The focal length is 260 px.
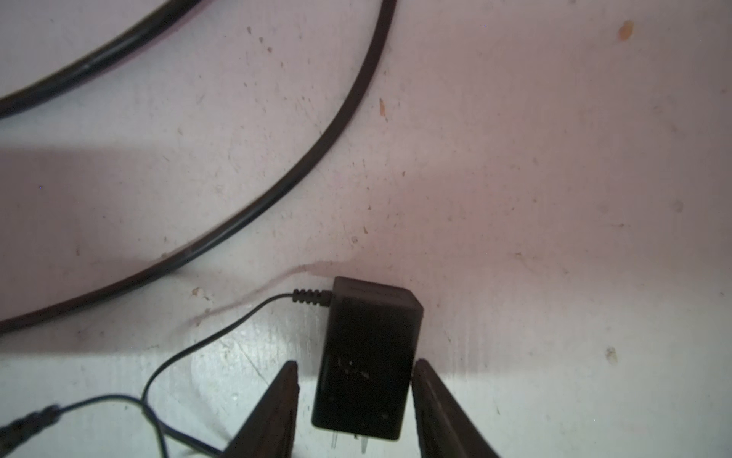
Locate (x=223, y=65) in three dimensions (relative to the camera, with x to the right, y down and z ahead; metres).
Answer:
(-0.054, -0.065, 0.109)

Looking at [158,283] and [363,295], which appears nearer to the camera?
[363,295]

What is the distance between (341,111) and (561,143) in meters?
0.099

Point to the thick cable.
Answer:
(317,151)

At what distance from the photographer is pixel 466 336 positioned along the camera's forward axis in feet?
0.392

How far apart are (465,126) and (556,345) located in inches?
4.13

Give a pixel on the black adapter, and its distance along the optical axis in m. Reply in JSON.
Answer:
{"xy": [368, 356], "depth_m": 0.093}

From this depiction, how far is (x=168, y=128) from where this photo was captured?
11.0cm

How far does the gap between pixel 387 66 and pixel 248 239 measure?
0.093m

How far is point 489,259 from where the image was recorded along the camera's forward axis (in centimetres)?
11.7

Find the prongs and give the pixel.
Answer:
(363, 446)

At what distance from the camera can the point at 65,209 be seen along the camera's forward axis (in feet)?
0.368

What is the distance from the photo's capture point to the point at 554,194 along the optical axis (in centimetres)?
11.5

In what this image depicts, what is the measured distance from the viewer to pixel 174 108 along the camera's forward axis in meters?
0.110

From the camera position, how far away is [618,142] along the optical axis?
0.374ft

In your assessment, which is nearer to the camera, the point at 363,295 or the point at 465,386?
the point at 363,295

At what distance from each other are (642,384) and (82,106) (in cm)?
28.0

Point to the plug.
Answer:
(24, 421)

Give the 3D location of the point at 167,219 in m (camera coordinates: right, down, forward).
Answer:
(-0.081, -0.004, 0.113)

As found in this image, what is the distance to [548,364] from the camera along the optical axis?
12.1 cm
